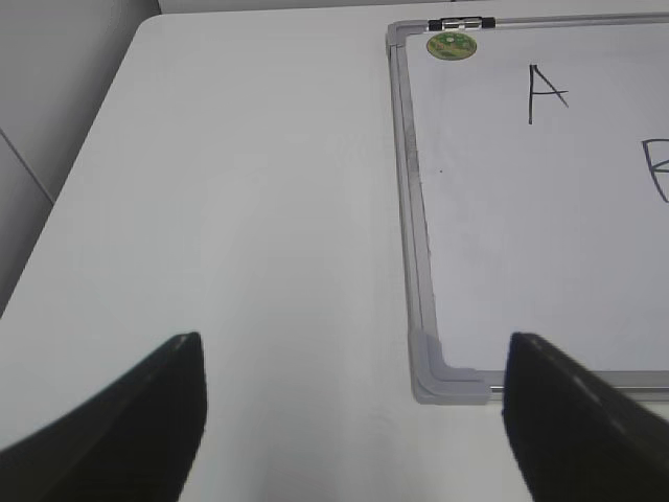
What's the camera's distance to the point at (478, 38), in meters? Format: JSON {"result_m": 0.591}
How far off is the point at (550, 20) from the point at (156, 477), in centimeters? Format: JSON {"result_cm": 64.6}
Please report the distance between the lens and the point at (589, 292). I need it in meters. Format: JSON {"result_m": 0.384}
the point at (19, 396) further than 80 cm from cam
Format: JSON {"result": false}
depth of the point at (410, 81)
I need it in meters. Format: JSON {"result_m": 0.550}
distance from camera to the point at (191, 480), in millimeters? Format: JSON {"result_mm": 321}
